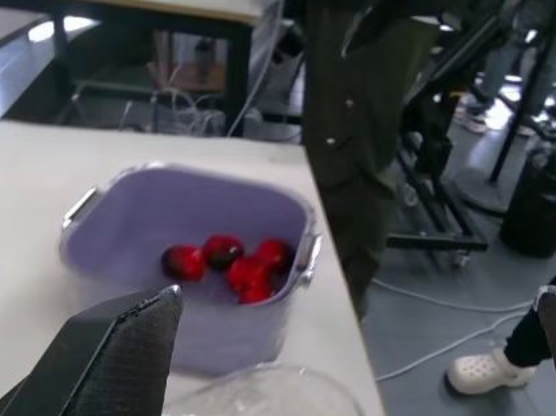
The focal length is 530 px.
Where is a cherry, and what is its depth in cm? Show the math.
Pixel: (184, 264)
Edges: (162, 263), (204, 263)
Size in the image = 204 - 162 = 42 px
Physical size ≈ 3.2 cm
Distance from the camera = focal length · physical size / size in the image = 530 · 3.2 / 42 = 40.4 cm
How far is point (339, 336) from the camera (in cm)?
39.8
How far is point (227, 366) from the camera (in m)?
0.34
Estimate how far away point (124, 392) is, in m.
0.07
